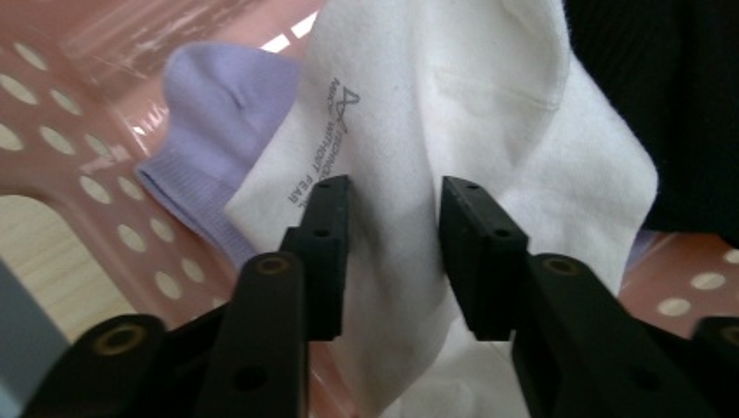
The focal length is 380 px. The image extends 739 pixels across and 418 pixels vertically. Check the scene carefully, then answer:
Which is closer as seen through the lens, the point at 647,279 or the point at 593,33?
the point at 593,33

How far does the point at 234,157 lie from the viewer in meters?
0.126

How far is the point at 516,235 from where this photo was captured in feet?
0.245

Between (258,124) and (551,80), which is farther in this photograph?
(258,124)

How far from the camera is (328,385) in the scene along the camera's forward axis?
0.141 metres

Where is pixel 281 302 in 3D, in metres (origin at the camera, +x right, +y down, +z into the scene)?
(-0.015, 0.015, 0.062)

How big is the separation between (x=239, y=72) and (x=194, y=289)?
71 mm

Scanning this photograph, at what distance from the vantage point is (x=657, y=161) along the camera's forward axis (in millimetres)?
120

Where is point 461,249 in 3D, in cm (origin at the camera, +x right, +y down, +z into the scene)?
(2.1, 0.9, 8.6)

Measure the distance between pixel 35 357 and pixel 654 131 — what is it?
0.731ft

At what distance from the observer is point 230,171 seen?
12.9 cm

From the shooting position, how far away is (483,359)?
13.2 cm

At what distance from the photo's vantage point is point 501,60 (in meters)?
0.095

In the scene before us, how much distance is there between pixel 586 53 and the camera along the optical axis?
0.377 ft

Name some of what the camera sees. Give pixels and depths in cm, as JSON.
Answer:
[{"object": "lavender sock", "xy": [218, 112], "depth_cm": 11.8}, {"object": "white cloth", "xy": [454, 112], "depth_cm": 10.4}]

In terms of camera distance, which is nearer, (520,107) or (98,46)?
(520,107)

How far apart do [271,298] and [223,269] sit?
73 mm

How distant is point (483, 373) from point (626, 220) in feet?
0.219
